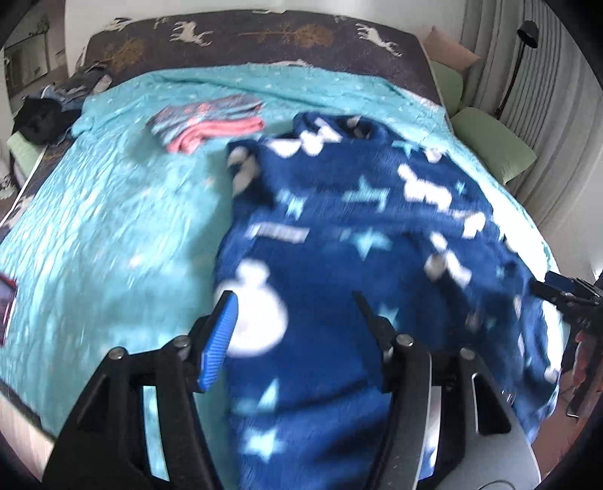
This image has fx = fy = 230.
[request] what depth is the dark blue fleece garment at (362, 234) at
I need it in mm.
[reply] About 228 millimeters.
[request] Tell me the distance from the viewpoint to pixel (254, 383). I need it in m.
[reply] Around 0.127 meters.
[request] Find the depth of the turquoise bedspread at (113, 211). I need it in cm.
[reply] That's 28.7 centimeters.
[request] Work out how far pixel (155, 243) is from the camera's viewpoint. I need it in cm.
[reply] Estimated at 22.2 centimeters.
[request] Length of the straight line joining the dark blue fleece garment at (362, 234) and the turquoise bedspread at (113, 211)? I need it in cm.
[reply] The distance is about 36.2 centimeters.
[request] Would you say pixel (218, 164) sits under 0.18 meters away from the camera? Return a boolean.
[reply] False
